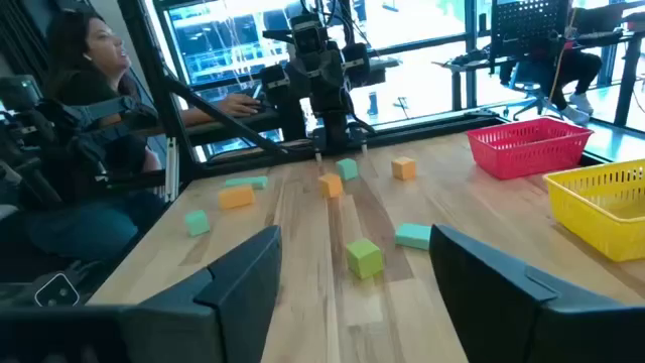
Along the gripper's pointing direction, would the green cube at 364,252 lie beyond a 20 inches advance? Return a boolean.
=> false
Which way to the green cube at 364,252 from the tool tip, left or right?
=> right
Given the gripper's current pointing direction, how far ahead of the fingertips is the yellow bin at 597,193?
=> 10.6 inches
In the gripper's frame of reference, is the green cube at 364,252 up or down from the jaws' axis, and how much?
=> down 5.6 inches
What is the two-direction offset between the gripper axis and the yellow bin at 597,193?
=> right 12.4 inches, then down 3.7 inches
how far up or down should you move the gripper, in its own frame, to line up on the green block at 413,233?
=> down 5.6 inches
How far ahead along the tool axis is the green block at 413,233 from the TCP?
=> 10.2 inches
